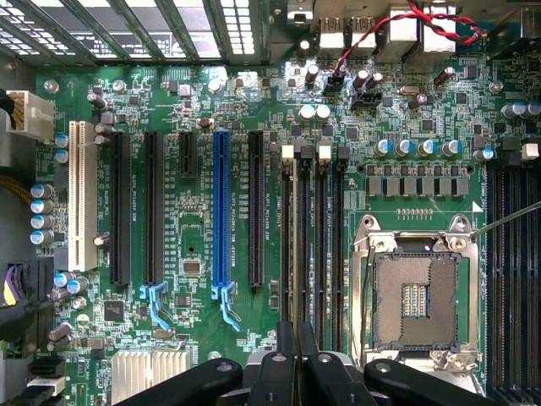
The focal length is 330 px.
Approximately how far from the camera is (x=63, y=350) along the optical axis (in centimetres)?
20.3

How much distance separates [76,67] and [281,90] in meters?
0.128

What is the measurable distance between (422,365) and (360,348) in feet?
0.125

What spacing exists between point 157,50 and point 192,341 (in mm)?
173

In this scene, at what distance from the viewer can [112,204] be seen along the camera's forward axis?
20.0 cm

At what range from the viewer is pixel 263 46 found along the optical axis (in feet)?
0.600

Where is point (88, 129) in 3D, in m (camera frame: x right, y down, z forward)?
(-0.105, -0.045, 0.192)

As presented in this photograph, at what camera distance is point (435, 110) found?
20.4 cm

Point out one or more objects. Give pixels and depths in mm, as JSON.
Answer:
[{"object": "open CPU socket", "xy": [412, 291], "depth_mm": 202}]

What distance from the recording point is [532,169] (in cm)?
19.7

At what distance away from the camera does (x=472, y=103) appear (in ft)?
0.669

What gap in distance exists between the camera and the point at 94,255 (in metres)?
0.199

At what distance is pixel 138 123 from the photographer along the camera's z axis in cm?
20.5

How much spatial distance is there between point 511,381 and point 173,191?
0.772ft

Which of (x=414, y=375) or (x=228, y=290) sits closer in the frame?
(x=414, y=375)

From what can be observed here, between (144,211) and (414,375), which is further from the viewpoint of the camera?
(144,211)

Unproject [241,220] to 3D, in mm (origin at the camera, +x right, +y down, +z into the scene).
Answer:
(-17, 8, 204)
